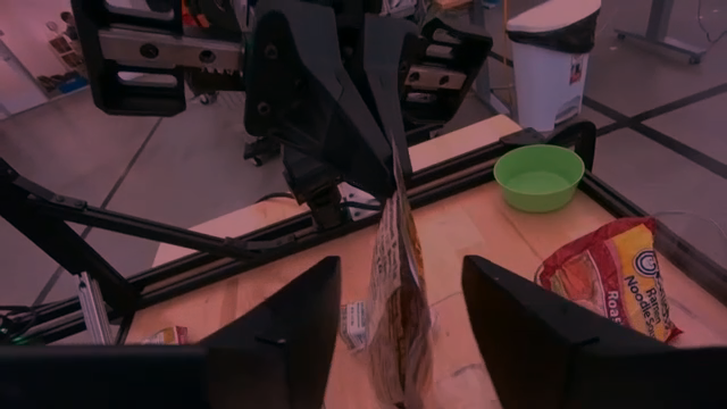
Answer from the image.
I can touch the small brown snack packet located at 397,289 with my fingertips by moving 0.0 in to the left, 0.2 in down and 0.1 in back.
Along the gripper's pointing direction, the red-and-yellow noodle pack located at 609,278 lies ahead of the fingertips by 6.8 in.
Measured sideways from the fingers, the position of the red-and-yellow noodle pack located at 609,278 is 7.8 in to the right.
